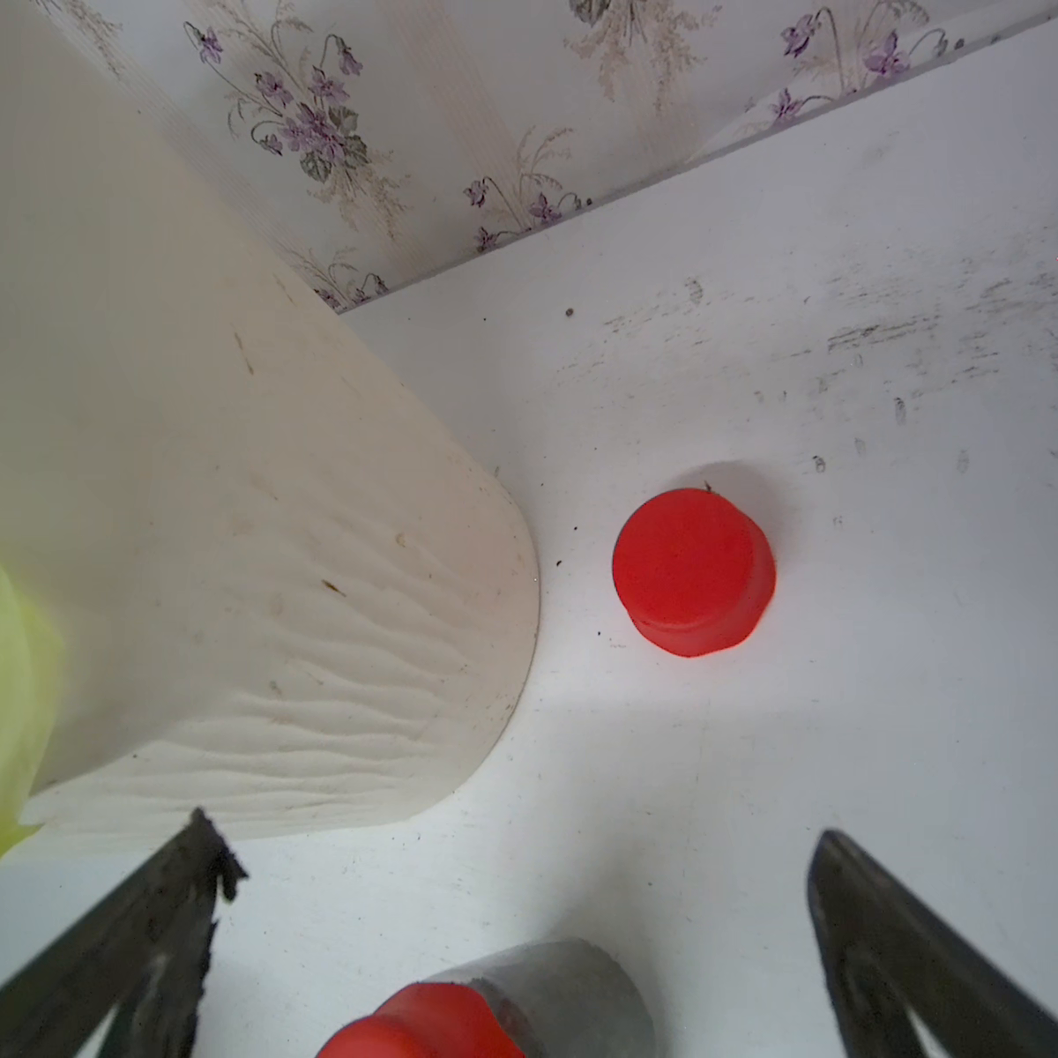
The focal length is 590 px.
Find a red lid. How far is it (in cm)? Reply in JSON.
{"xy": [691, 556], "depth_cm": 26.5}
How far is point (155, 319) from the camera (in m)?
0.146
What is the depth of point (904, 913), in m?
0.074
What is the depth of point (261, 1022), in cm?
33.3
